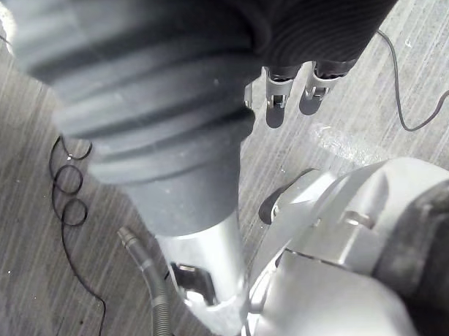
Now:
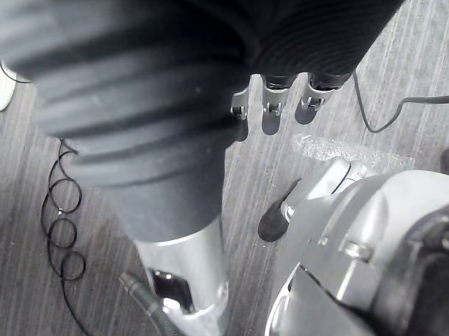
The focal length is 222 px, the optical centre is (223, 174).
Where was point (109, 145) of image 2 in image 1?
moved
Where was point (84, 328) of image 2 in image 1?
[77, 272]
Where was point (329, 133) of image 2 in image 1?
[350, 128]
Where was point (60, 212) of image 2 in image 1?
[69, 157]
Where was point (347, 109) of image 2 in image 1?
[374, 106]
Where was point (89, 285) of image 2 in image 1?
[88, 233]
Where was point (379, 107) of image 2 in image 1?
[407, 111]
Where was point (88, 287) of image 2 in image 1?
[86, 234]
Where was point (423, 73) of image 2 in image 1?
out of view
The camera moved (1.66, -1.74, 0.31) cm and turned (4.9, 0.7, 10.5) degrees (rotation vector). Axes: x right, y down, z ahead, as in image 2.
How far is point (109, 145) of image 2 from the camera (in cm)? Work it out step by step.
Match in image 1: it moved, so can't triangulate
Depth by eye ≈ 4.7 cm
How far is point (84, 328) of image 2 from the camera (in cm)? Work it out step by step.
Match in image 1: (77, 272)
Lens distortion: small
Corrected for the turn = (77, 272) rotated by (-4.9, -0.7, -10.5) degrees = (89, 324)
Parallax in x = 89 − 84 = 5 px, too small to triangulate
Depth by eye ≈ 72.9 cm
